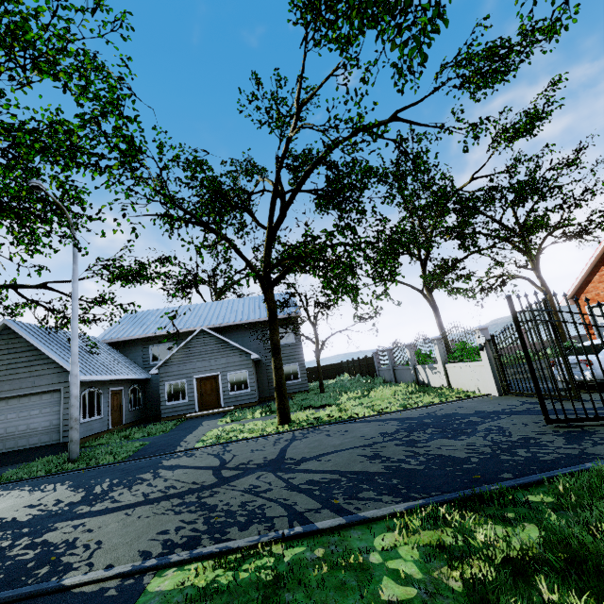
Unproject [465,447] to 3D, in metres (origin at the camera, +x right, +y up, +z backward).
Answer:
(3.30, -2.94, -6.09)

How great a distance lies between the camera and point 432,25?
8289mm

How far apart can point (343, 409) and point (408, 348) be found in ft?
23.3

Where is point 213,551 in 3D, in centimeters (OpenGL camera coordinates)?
(-109, -309, -374)

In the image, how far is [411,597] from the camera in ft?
8.29

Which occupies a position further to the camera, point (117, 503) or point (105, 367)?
point (105, 367)

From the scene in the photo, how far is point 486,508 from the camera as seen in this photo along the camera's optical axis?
3.80m

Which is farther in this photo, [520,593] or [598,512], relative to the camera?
[598,512]

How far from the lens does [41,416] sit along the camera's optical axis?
562 inches

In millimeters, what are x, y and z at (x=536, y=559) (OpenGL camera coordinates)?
(2078, -2279, -2676)

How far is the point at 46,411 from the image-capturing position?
14.4 meters

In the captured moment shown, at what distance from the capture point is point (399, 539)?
3.41m

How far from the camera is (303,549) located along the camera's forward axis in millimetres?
3533

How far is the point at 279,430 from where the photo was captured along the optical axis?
36.3ft

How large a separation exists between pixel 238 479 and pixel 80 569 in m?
2.90

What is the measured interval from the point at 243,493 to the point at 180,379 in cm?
1578

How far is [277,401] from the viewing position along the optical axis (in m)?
12.0

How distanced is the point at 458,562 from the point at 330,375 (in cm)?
3400

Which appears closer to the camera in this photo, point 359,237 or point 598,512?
point 598,512

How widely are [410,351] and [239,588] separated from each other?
54.1 feet

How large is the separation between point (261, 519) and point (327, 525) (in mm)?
1108

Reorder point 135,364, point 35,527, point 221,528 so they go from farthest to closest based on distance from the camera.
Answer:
point 135,364
point 35,527
point 221,528

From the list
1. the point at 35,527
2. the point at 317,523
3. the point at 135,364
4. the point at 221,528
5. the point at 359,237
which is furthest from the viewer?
the point at 135,364
